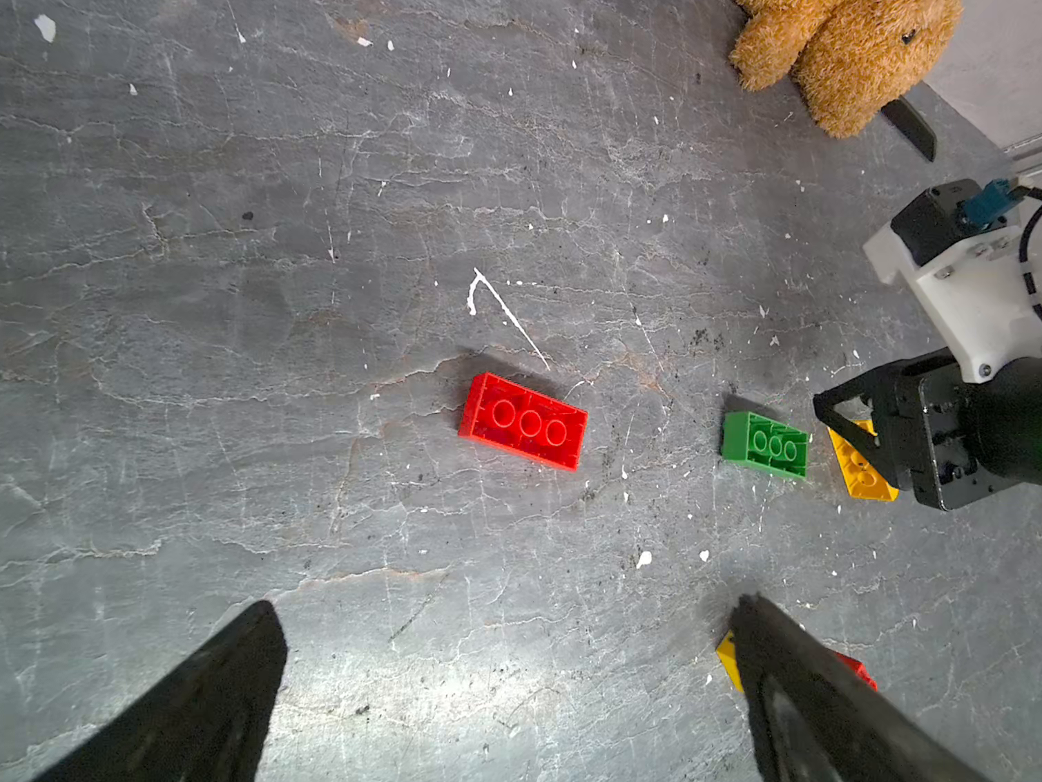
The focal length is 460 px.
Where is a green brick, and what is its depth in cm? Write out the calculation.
Position in the image: (763, 444)
Edge pixels: (723, 432), (807, 455)
Span in the image = sqrt((807 - 723)^2 + (455 - 432)^2) = 87 px
Real span ≈ 6.5 cm
Distance = focal length * real span / span in the image = 460 * 6.5 / 87 = 34.4 cm
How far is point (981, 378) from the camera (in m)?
0.222
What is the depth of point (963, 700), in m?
0.429
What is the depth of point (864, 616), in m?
0.379
